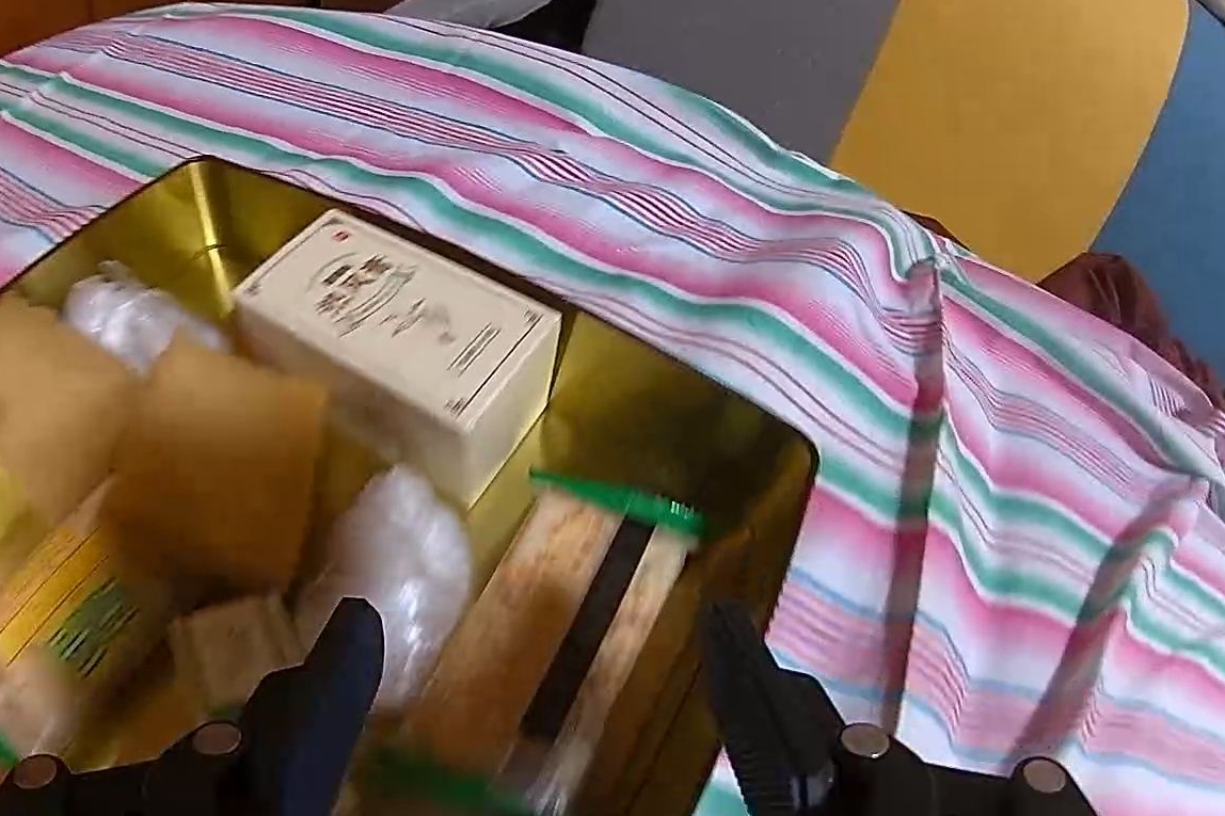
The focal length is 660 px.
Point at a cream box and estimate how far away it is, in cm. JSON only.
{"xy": [404, 341], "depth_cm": 19.2}
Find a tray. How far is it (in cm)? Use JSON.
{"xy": [202, 213], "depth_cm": 25.7}
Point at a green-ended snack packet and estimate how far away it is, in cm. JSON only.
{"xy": [586, 619], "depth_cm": 17.5}
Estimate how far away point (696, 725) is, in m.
0.149
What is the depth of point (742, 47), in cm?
71.3
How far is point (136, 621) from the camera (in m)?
0.155
